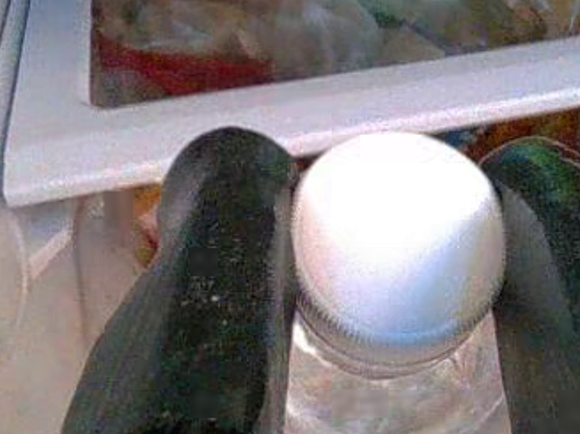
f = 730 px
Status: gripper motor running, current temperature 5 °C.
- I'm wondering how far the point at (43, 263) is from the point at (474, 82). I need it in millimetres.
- about 174 mm
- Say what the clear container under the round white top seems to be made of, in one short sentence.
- It seems to be made of clear plastic.
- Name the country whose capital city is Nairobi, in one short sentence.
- Nairobi is the capital of Kenya.
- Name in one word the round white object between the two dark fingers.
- Cap
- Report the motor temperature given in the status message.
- 5 °C
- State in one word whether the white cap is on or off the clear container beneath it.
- On
